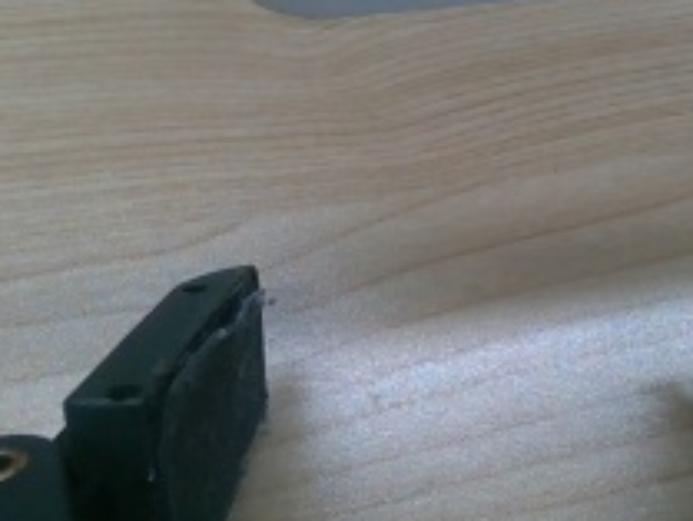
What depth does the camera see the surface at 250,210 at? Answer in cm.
Its depth is about 12.7 centimetres.
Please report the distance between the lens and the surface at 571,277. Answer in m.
Roughly 0.115 metres from the viewpoint.
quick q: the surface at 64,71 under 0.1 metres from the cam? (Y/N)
N.
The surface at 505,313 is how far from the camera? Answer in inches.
The surface at 505,313 sits about 4.4 inches away.
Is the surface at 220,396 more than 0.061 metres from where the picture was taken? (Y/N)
Y.
